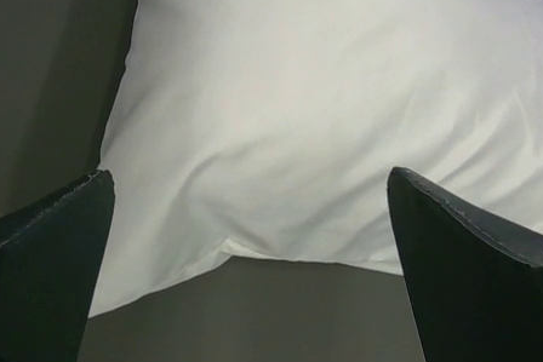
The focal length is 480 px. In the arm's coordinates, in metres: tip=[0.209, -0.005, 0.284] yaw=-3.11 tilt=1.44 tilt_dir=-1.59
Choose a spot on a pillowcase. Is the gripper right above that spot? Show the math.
Pillowcase: pixel (337, 105)
Where the gripper would land: (120, 317)
Gap right in the image ≈ 0.103 m
Gap up in the image ≈ 0.116 m
Image right, in the arm's axes = (cos(yaw), sin(yaw)) = (cos(-3.11), sin(-3.11)) = (-1.000, -0.032)
Image up, in the arm's axes = (-sin(yaw), cos(yaw)) = (0.032, -1.000)
Move = gap right × image right + gap up × image up = 0.103 × (-1.000, -0.032) + 0.116 × (0.032, -1.000) = (-0.099, -0.119) m
New position = tip + move = (0.209, -0.005) + (-0.099, -0.119) = (0.110, -0.124) m
Distance to move = √((-0.099)² + (-0.119)²) = 0.155 m
Lined up (within 0.02 m)? 0.155 ≥ 0.02, so no
